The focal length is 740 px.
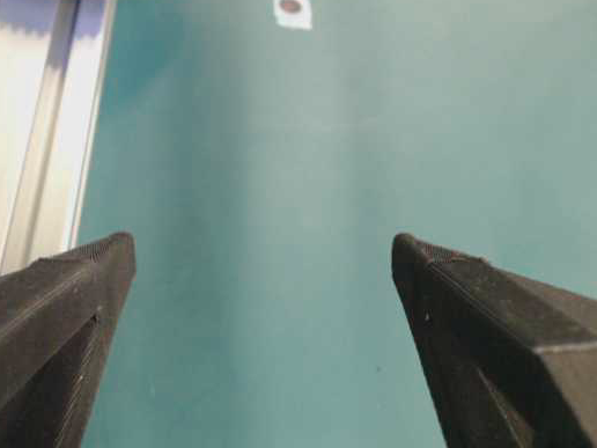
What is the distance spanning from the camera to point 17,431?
0.12 metres

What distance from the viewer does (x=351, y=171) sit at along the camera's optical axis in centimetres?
27.8

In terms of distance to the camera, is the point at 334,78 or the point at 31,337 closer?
the point at 31,337

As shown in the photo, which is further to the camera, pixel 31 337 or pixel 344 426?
pixel 344 426

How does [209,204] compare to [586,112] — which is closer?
[209,204]

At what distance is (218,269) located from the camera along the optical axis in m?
0.24

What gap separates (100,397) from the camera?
20.5 cm

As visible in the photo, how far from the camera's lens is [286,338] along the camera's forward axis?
0.755 ft

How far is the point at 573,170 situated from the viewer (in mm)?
310

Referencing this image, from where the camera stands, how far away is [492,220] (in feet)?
0.92

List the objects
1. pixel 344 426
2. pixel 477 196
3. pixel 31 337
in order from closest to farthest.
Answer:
pixel 31 337 < pixel 344 426 < pixel 477 196

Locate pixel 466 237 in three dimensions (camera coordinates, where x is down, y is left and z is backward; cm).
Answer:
(0.5, -6.2, -27.3)

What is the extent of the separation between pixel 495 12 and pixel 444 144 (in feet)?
0.36

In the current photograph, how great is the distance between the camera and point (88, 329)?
139 millimetres

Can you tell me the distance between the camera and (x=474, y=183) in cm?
29.1

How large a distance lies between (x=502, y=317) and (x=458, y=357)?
0.03 metres

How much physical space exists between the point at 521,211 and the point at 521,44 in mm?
109

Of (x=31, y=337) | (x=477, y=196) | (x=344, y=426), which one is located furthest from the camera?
(x=477, y=196)

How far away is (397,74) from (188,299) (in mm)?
148

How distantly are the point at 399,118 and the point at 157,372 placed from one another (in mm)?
149

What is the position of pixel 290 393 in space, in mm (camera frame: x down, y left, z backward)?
(51, 2, -220)

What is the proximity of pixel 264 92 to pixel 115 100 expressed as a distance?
59mm

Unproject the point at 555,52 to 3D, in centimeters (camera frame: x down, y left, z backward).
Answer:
(-8.4, -12.6, -36.0)
